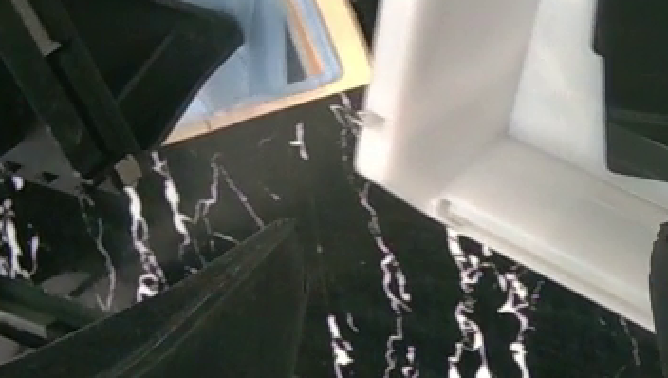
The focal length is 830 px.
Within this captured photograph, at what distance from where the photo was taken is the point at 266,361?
0.417ft

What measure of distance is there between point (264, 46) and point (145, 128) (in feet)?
0.197

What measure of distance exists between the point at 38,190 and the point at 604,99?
36.5 centimetres

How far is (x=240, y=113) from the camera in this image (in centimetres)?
37.2

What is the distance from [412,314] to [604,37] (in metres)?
0.159

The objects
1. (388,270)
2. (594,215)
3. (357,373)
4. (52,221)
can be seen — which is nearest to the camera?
(594,215)

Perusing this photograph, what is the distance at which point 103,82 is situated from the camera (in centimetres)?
27.3

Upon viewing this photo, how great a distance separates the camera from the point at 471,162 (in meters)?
0.271

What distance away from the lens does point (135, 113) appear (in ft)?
0.998

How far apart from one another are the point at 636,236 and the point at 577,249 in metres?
0.022

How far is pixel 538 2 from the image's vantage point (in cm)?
26.0

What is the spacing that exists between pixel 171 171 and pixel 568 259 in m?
0.240

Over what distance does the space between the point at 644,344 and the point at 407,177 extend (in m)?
0.120

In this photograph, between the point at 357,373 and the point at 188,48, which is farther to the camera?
the point at 357,373

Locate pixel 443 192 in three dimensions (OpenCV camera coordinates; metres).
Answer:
(0.035, 0.001, 0.261)

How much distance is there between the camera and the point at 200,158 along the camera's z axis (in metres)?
0.410

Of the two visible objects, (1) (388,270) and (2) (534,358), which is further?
(1) (388,270)

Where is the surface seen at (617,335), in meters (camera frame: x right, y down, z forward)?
(0.105, 0.054, 0.296)

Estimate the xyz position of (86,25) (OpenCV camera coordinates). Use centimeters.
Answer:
(-7.9, -5.4, 28.3)

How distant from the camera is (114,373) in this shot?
0.085 m

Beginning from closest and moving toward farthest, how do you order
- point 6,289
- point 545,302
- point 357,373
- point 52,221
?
point 545,302, point 357,373, point 52,221, point 6,289

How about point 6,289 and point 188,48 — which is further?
point 6,289

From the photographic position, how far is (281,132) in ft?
1.202
